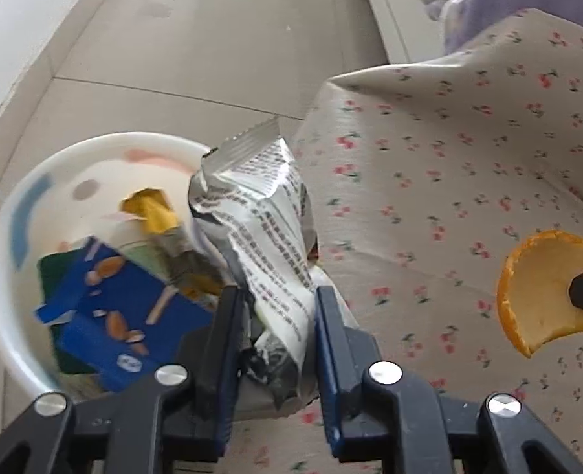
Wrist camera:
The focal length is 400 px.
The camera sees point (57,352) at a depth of 20.3 centimetres.
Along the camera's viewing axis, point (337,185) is 25.7 centimetres out.
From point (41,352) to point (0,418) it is 29.5 centimetres.
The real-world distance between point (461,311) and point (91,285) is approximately 23.2 centimetres.
